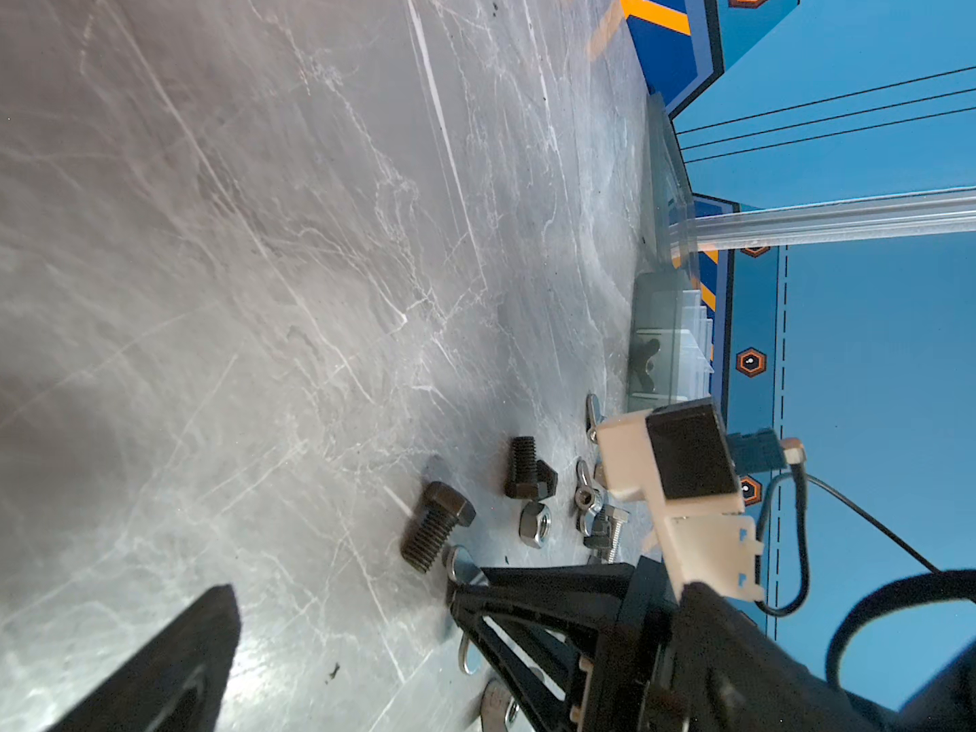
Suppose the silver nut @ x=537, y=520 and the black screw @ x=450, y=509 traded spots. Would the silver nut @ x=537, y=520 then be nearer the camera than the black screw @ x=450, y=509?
yes
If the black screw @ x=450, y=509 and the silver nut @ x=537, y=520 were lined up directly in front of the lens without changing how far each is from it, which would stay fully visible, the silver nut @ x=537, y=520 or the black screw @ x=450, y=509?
the black screw
